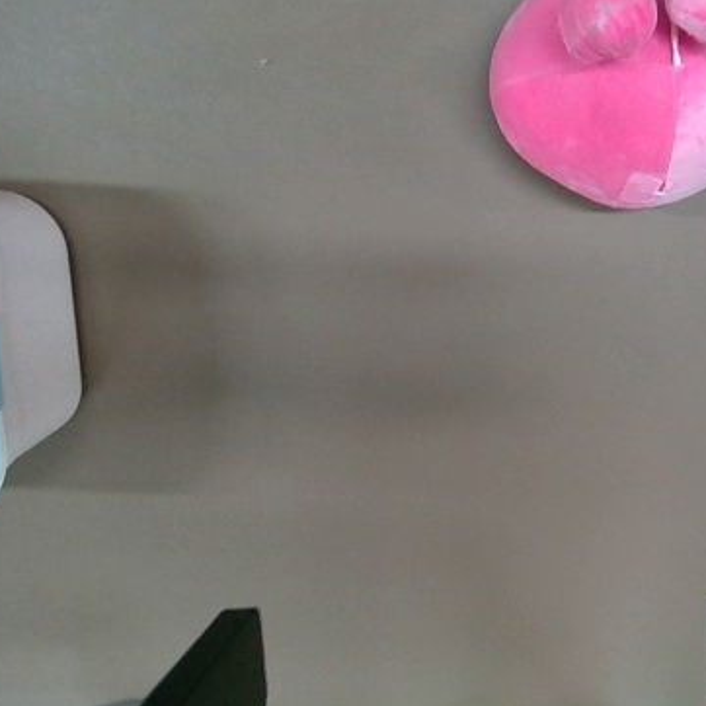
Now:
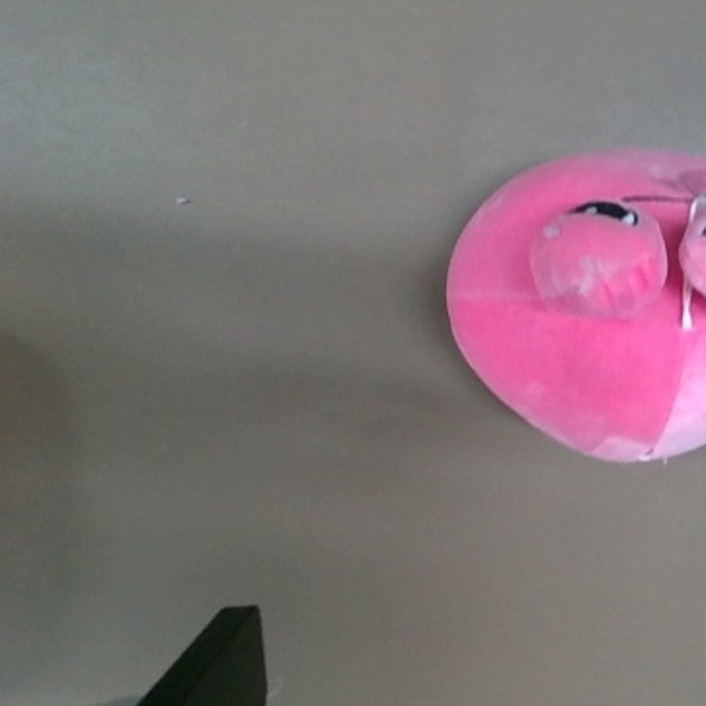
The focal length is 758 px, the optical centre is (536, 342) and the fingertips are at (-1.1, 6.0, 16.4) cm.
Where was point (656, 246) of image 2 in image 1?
out of view
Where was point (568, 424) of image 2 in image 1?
[598, 170]
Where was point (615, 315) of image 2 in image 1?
[624, 51]
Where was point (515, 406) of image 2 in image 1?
[556, 171]
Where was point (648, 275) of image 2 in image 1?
[644, 12]
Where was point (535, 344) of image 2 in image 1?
[567, 102]
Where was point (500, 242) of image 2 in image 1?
[530, 31]
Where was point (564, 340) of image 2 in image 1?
[589, 93]
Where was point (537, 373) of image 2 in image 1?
[571, 127]
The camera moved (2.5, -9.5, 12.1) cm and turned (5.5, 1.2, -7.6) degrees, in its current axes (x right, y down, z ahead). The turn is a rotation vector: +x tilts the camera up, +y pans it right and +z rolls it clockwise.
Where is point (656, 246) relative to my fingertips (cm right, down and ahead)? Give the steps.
Match in image 1: out of view, so can't triangulate
Depth by eye ≈ 26.7 cm
Right of the camera = (x - centre x) · depth / focal length = (656 - 536) · 26.7 / 758 = 4.2 cm
Down from the camera = (y - centre y) · depth / focal length = (246 - 342) · 26.7 / 758 = -3.4 cm
From the fingertips = (right, down, depth) - fingertips = (4.2, -3.4, 26.7) - (-1.1, 6.0, 16.4) = (5.3, -9.4, 10.3) cm
Between the fingers? no
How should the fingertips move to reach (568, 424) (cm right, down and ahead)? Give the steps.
Match in image 1: (598, 170)
Lens distortion: small
Corrected for the turn = (598, 170) rotated by (-5.5, -1.2, 7.6) degrees = (598, 254)
Parallax in y = 254 - 424 = -170 px
Pixels from centre = 254 - 342 = -88 px
Depth = (focal length · move down - pixels from centre · move ahead) / parallax = (758 · (-9.5) - (-88) · 12.1) / (-170) = (-7201 - (-1064.8)) / (-170) = -6136.2 / (-170) = 36.1 cm
Right of the camera = (x - centre x) · depth / focal length = (568 - 536) · 36.1 / 758 = 1.5 cm
Down from the camera = (y - centre y) · depth / focal length = (424 - 342) · 36.1 / 758 = 3.9 cm
From the fingertips = (right, down, depth) - fingertips = (1.5, 3.9, 36.1) - (-1.1, 6.0, 16.4) = (2.6, -2.1, 19.7) cm
Between the fingers? no
